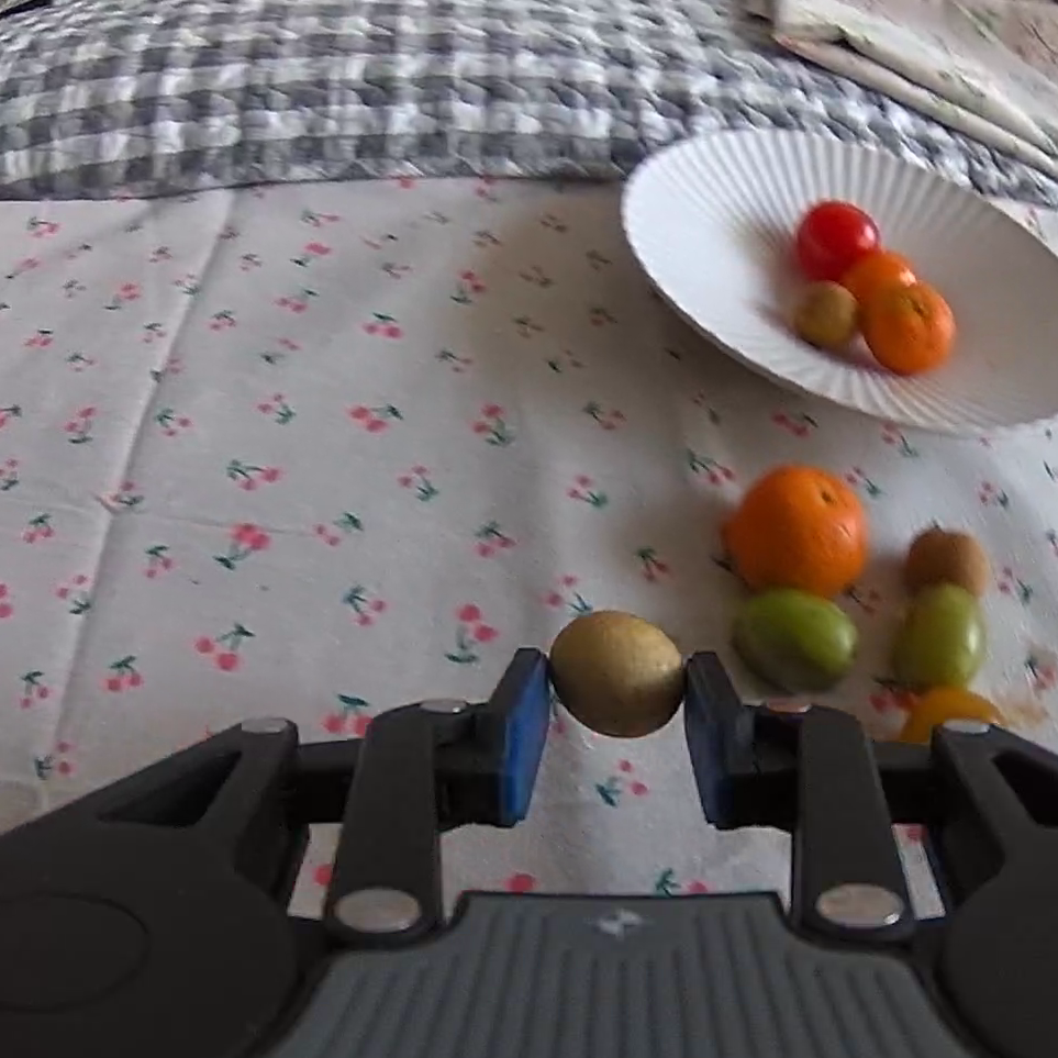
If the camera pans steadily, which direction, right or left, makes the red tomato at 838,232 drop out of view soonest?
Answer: left
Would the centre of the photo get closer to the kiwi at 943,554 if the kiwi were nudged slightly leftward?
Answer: yes
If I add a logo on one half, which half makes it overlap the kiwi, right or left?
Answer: right
